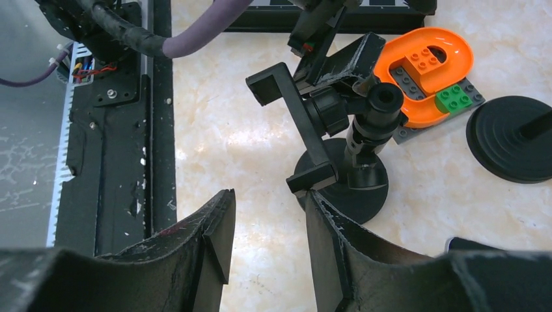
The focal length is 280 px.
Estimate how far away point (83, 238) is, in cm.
34.8
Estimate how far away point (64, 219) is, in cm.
35.9
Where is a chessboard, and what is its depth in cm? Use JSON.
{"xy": [384, 16], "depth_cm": 39.2}
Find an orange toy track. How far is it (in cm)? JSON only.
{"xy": [435, 75], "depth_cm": 36.1}
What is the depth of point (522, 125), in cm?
33.3
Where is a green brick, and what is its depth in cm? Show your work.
Pixel: (453, 100)
Edge pixels: (437, 107), (465, 93)
Size in pixels = √((465 - 437)² + (107 - 93)²) = 31 px
True size ≈ 3.7 cm
Distance from the camera = focal length · true size / size in pixels = 280 · 3.7 / 31 = 33.4 cm
